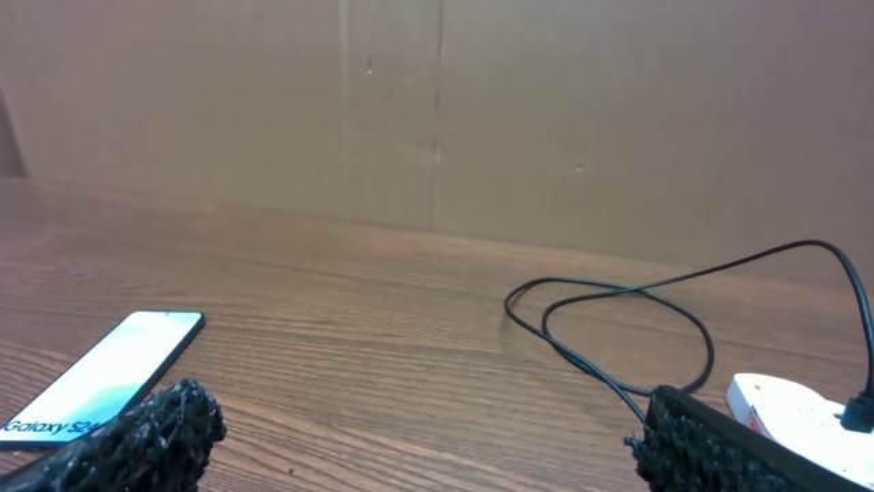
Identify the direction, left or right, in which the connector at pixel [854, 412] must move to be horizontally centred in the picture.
left
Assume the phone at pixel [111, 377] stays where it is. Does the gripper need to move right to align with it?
nope
